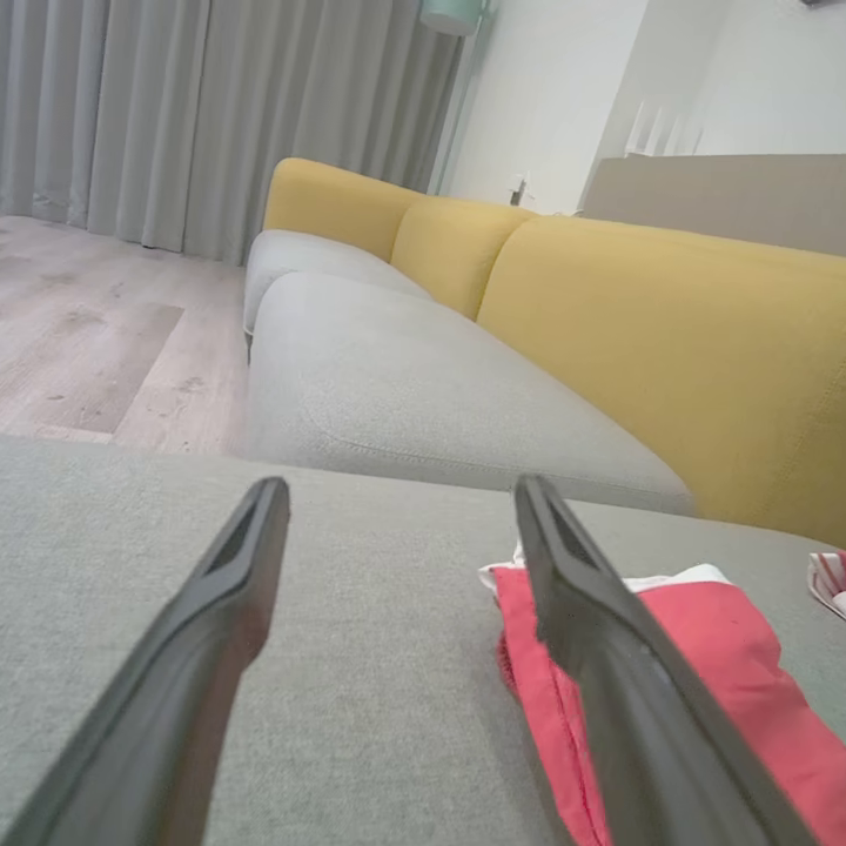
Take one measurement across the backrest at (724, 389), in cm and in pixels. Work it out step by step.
Actual size ≈ 40.1 cm
Opposite edges: (696, 502), (762, 244)
Apparent size = √((762 - 696)² + (502 - 244)²) = 266 px
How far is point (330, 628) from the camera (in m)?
0.27
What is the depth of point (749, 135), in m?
1.54
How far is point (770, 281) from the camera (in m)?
0.79
